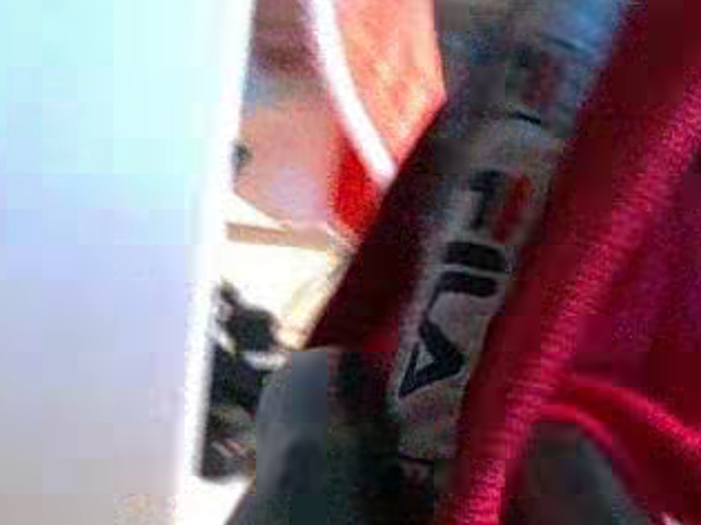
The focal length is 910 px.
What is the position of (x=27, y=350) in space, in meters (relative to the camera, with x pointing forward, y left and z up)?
(0.299, 0.107, -0.029)

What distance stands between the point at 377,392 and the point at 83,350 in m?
0.243

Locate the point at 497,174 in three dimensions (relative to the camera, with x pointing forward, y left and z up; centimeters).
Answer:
(8.7, -1.4, 0.8)

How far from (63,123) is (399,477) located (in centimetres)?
25.3

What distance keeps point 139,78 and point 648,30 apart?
9.77 inches

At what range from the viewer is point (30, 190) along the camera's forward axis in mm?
295

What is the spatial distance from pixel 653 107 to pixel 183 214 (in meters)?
0.257

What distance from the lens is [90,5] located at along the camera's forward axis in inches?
11.71

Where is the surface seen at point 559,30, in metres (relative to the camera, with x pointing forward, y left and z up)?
(0.089, -0.020, 0.022)

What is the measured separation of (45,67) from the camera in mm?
293

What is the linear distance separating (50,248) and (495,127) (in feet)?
0.782

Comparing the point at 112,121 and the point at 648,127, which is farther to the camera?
the point at 112,121

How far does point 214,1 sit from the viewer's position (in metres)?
0.317

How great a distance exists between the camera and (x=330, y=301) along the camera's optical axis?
10.8 cm

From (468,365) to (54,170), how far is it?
0.807ft

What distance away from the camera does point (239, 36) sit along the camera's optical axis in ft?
1.062

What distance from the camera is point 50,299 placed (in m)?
0.301

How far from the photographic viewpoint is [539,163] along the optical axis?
0.085m

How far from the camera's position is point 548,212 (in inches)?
3.21
